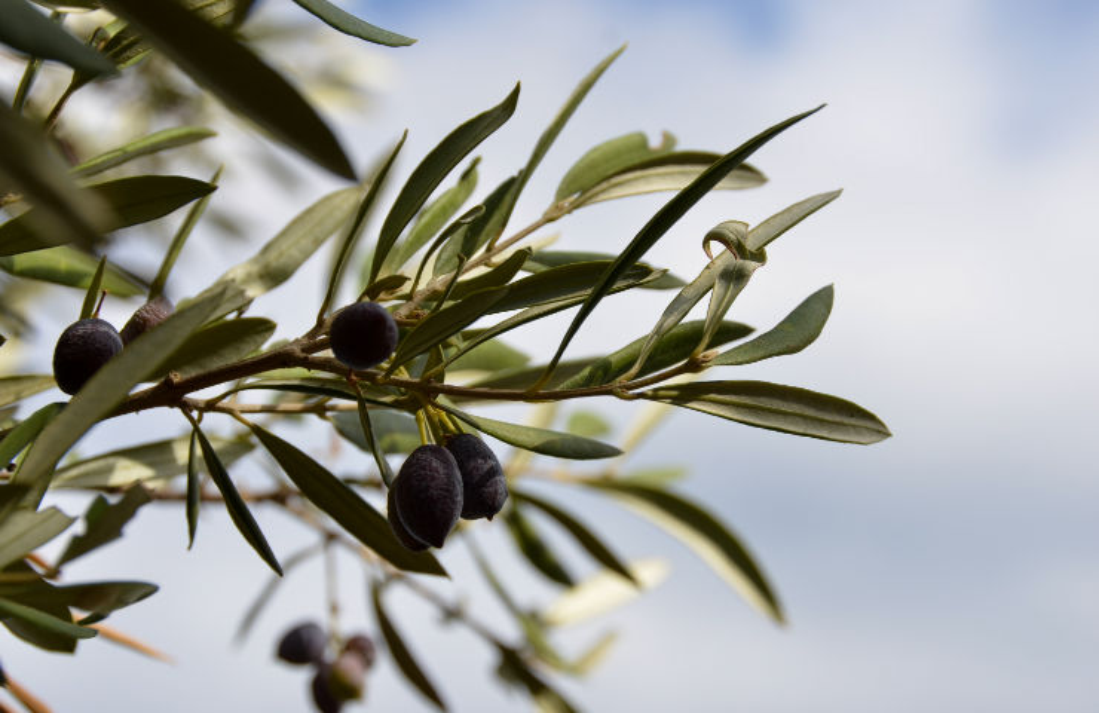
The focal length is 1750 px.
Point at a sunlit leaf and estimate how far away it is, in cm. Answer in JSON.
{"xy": [777, 409], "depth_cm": 35.0}
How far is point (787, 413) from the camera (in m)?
0.348
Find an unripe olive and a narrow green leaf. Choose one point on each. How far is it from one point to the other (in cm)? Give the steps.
Unripe olive: pixel (428, 493), depth ≈ 32.5 cm
Narrow green leaf: pixel (667, 223), depth ≈ 32.9 cm
Gap in the image plane ≈ 6.7 cm
Depth gap = 32.9 - 32.5 = 0.4 cm
Distance = √(gap in the image plane² + depth gap²) = √(6.7² + 0.4²) = 6.7 cm
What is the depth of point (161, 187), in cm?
34.8
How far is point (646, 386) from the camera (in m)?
0.352
